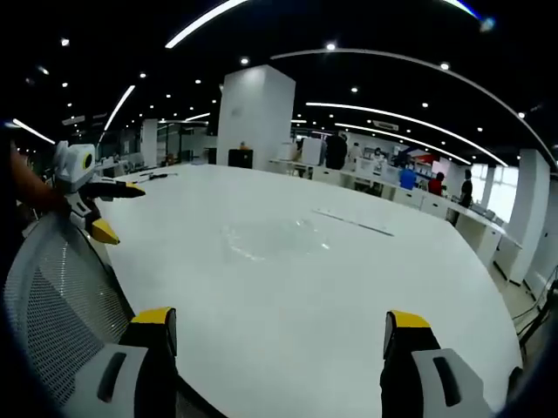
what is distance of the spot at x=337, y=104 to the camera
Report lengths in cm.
370.4
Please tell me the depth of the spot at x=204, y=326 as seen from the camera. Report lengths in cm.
18.8
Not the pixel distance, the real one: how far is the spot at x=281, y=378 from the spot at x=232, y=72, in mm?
3291
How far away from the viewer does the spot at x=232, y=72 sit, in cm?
210.7
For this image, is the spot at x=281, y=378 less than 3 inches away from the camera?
no
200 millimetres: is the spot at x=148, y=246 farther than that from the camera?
yes
